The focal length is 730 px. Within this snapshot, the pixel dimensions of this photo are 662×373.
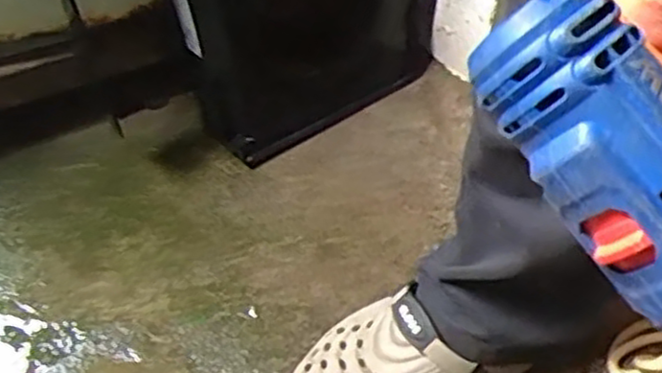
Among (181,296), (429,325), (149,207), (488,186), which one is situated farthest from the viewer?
(149,207)

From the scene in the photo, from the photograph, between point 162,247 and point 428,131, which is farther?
point 428,131

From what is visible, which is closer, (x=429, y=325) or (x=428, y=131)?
(x=429, y=325)

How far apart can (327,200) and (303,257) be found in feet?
0.277

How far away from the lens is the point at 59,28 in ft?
2.750

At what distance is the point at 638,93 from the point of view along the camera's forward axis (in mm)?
219

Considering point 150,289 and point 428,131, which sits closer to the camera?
point 150,289

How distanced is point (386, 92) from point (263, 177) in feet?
0.680

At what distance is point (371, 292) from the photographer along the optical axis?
78.4 cm

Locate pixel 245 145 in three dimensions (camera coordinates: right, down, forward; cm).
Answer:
(-10.4, -5.0, 89.1)

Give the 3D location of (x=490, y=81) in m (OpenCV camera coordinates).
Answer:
(0.051, -0.033, 0.234)

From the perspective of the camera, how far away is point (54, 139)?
93.6 centimetres

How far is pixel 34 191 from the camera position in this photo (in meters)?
0.893

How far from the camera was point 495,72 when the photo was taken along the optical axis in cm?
23.1

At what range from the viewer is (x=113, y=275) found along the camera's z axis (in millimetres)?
800

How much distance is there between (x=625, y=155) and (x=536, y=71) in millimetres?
36

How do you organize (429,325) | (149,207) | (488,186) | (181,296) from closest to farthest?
(488,186) < (429,325) < (181,296) < (149,207)

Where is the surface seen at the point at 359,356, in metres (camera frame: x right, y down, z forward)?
(0.026, 0.152, 0.665)

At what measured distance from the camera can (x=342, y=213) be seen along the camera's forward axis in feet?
2.781

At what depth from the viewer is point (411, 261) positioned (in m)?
0.801

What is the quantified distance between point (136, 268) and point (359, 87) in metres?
0.359

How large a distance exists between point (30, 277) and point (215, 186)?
0.756 feet

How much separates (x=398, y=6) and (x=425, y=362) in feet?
1.566
